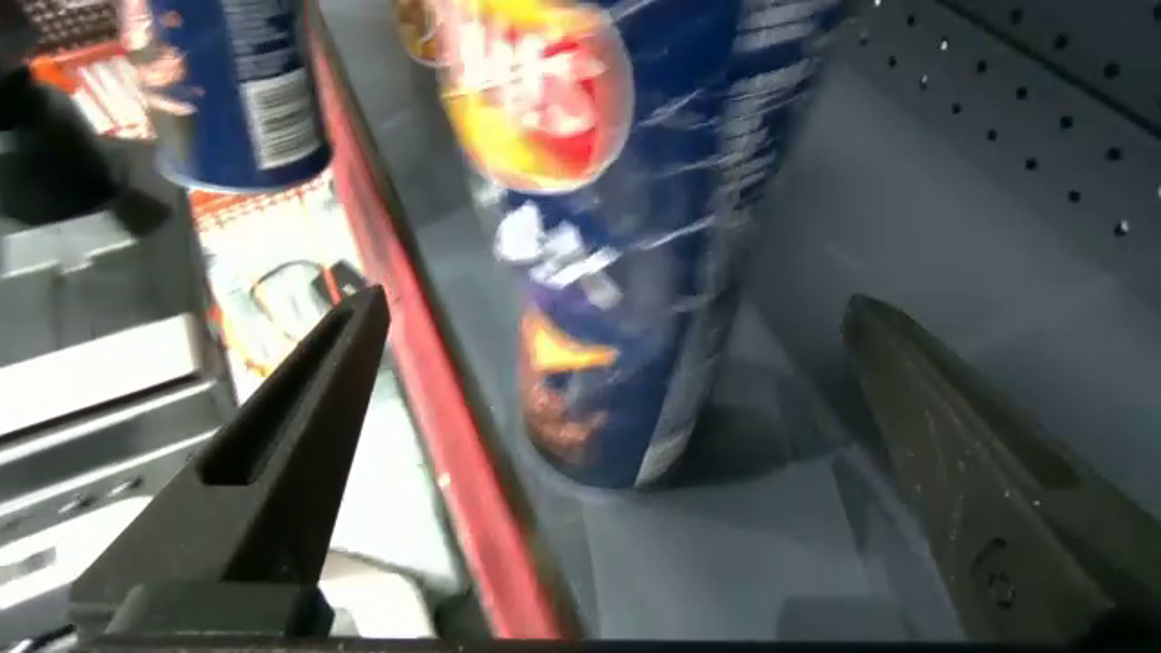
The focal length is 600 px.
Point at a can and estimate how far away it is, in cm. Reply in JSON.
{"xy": [214, 51], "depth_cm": 19.7}
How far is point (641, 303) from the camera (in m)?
0.120
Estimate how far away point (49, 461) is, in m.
0.343
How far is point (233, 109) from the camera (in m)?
0.210
